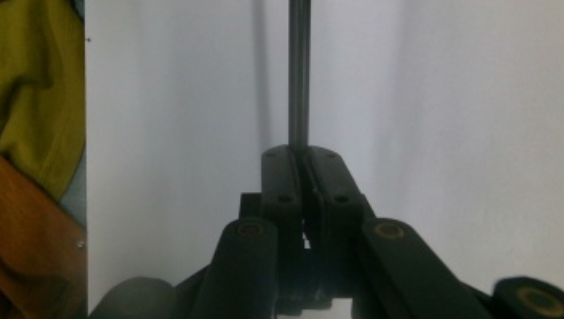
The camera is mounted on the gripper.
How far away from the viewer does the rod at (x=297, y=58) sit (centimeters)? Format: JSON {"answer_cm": 10.2}
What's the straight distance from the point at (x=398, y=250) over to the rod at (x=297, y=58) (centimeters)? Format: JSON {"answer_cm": 6.1}
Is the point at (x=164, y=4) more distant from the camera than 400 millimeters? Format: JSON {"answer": false}
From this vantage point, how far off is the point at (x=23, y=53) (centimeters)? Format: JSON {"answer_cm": 22.7}
